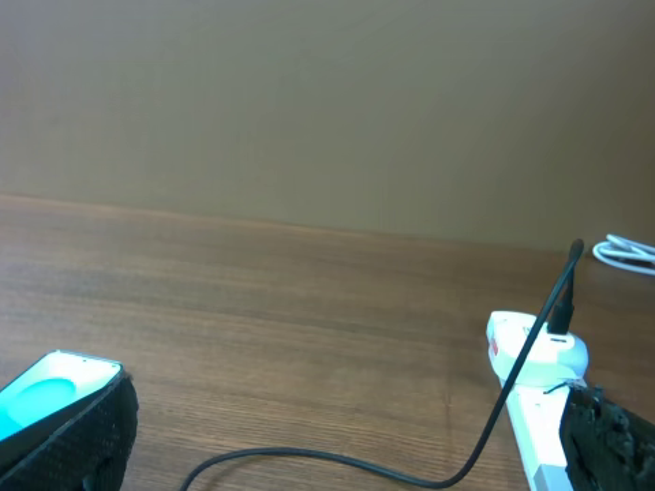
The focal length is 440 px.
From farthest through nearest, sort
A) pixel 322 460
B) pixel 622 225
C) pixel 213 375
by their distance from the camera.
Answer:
pixel 622 225 > pixel 213 375 > pixel 322 460

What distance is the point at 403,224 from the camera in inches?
24.91

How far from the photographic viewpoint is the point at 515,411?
1.074 feet

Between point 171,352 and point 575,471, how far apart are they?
354 mm

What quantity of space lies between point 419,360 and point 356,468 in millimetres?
127

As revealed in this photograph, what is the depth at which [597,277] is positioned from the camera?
0.55 meters

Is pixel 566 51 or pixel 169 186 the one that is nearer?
pixel 566 51

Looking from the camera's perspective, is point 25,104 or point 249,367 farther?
point 25,104

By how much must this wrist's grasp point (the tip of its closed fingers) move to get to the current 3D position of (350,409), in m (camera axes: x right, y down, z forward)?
(0.013, 0.091, 0.242)

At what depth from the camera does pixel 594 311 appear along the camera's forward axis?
479 millimetres

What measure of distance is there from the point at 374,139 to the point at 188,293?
30.4 cm

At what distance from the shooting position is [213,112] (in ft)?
1.95

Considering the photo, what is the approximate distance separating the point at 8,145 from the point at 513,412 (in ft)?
2.40

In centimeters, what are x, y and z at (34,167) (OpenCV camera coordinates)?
(-42.4, -11.4, 66.1)

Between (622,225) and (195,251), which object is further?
(622,225)

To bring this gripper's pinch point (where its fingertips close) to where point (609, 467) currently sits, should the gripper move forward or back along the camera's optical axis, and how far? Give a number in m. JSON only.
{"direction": "back", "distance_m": 0.019}

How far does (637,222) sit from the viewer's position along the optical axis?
1.940 ft

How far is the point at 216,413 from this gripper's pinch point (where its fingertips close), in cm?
26.3

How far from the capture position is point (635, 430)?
0.07 m

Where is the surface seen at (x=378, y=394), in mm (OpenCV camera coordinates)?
(41, 119, 351)

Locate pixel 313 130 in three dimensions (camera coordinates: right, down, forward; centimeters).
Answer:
(-1.8, -15.3, 59.0)

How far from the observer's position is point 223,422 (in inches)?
12.65

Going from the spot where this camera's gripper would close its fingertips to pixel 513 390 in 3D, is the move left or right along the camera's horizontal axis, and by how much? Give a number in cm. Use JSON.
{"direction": "right", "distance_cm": 14.0}

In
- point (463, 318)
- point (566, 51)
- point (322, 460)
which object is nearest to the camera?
point (322, 460)

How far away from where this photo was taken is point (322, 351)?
1.303 ft

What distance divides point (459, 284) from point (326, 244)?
7.09 inches

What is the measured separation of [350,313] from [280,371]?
10.9 cm
